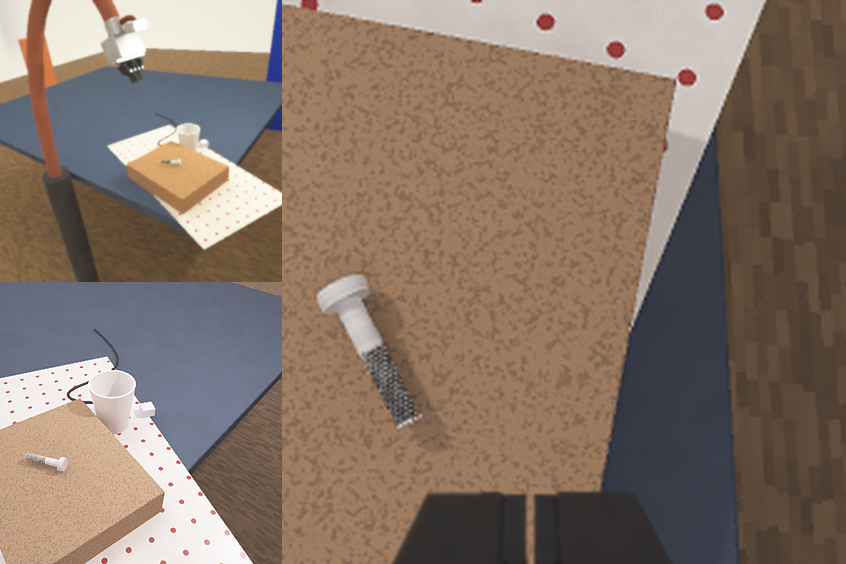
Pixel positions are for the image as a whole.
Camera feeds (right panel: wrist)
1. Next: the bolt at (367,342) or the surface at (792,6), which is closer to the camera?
the bolt at (367,342)
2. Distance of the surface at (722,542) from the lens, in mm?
~420mm
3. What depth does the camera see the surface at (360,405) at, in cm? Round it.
~37cm
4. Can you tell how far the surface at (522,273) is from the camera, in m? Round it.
~0.38m
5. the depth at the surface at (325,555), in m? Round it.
~0.36m
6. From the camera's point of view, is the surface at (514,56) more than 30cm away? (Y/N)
Y
